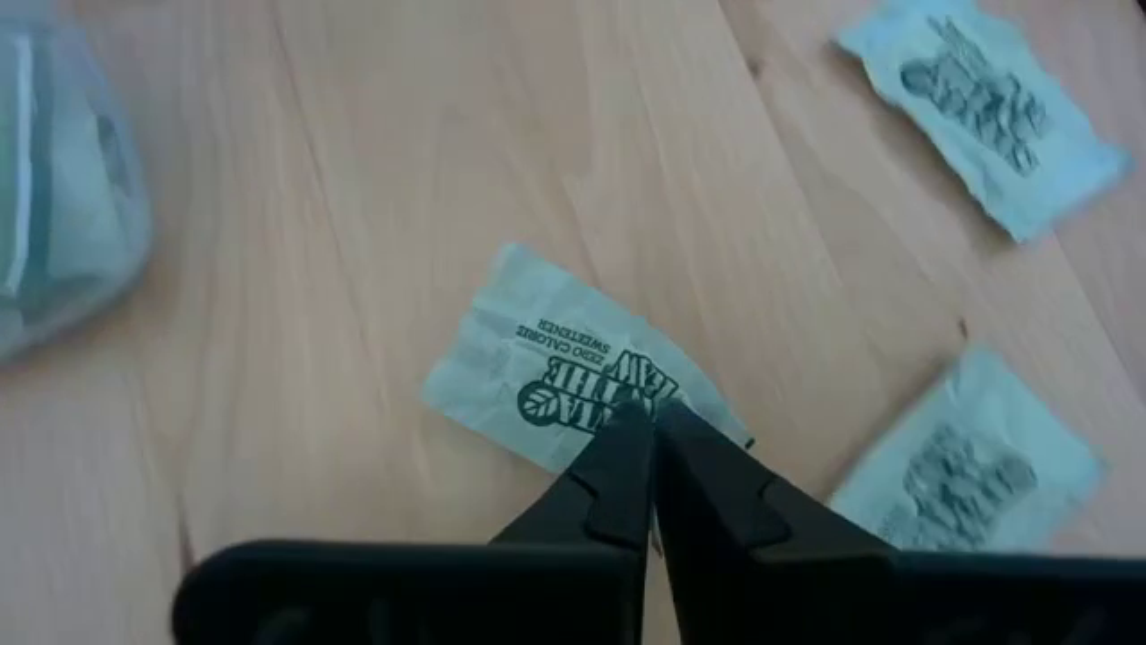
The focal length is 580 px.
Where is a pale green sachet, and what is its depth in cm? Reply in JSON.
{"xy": [555, 357], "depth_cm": 11.2}
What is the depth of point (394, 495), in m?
0.109
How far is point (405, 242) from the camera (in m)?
0.117
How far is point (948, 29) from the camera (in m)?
0.126
